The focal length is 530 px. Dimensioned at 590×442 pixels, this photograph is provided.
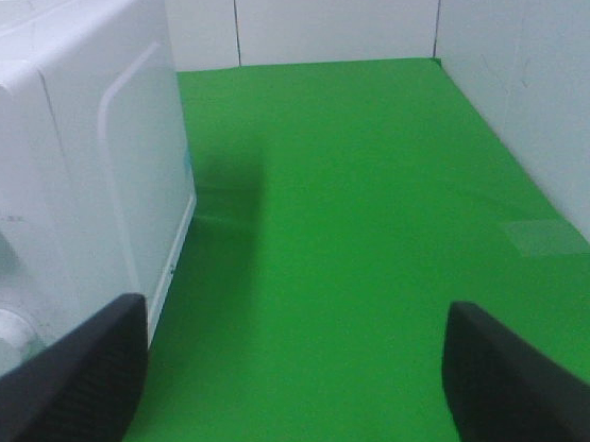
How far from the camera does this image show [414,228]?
1.777ft

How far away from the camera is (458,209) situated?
0.567m

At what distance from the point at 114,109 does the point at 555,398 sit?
12.45 inches

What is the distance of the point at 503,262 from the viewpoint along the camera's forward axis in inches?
19.33

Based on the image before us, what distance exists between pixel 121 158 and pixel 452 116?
0.552 meters

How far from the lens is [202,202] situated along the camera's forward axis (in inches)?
23.80

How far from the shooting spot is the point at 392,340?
16.44 inches

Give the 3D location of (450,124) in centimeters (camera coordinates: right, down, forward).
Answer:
(22.0, -13.7, 74.7)

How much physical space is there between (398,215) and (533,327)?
7.26 inches

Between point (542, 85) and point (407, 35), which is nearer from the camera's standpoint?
point (542, 85)

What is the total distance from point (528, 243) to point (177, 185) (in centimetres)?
34.2

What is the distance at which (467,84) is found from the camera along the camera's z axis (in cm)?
79.4

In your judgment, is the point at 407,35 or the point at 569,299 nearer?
the point at 569,299

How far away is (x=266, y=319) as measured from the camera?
1.458ft

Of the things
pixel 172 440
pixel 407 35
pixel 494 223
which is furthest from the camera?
pixel 407 35

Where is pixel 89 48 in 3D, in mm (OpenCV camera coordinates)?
(-117, -99, 304)

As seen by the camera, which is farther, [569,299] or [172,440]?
[569,299]

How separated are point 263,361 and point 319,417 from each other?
0.064m

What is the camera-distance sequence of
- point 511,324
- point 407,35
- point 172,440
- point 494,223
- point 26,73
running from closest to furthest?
point 26,73 < point 172,440 < point 511,324 < point 494,223 < point 407,35

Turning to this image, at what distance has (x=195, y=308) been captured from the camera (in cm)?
45.9

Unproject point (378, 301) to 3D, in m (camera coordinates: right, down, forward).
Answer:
(0.072, 0.068, 0.456)

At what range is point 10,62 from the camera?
0.810ft

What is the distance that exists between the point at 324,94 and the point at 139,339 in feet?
2.640
